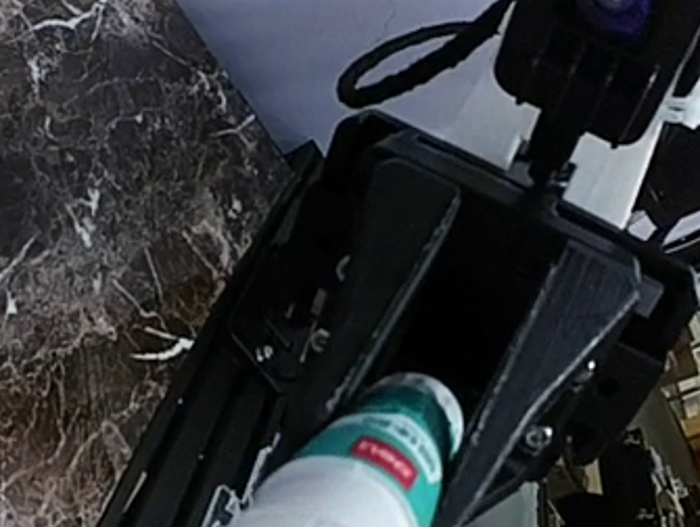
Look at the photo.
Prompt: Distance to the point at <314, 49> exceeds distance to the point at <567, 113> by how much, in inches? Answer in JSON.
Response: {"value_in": 21.1}

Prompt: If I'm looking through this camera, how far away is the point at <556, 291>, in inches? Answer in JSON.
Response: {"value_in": 5.6}

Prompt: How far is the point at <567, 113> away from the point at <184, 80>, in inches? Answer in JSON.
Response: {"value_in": 18.6}

